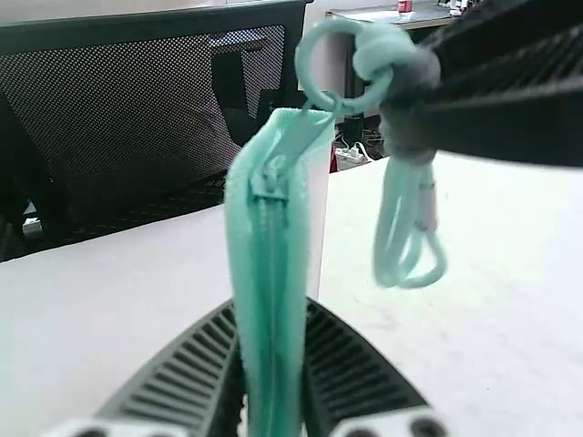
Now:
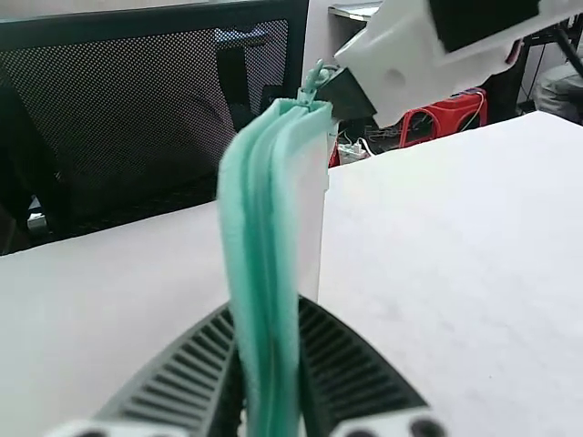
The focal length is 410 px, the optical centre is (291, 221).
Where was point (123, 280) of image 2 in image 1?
[119, 289]
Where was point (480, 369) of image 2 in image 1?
[479, 379]
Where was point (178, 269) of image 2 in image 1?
[175, 278]
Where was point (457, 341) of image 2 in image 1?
[456, 351]
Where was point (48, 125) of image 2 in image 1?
[43, 130]
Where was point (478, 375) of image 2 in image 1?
[477, 386]
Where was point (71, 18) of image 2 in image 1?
[67, 23]
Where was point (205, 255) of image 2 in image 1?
[202, 263]
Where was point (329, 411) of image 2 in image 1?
on the gripper
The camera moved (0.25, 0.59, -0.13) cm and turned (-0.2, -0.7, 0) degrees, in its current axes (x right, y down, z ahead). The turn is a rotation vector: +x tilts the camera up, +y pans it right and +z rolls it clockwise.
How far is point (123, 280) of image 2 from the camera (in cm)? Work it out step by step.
Match in image 1: (119, 289)
Lens distortion: small
With the camera's turn undone = (119, 289) rotated by (0.2, 0.7, 0) degrees = (125, 287)
Shift in y = 287 − 280 = 7 px, too small to triangulate
Depth ≈ 39.2 cm
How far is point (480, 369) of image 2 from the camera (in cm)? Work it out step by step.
Match in image 1: (479, 379)
Lens distortion: small
With the camera's turn undone = (479, 379) rotated by (0.2, 0.7, 0) degrees = (485, 378)
Shift in y = 378 − 369 = 9 px, too small to triangulate
Depth ≈ 28.3 cm
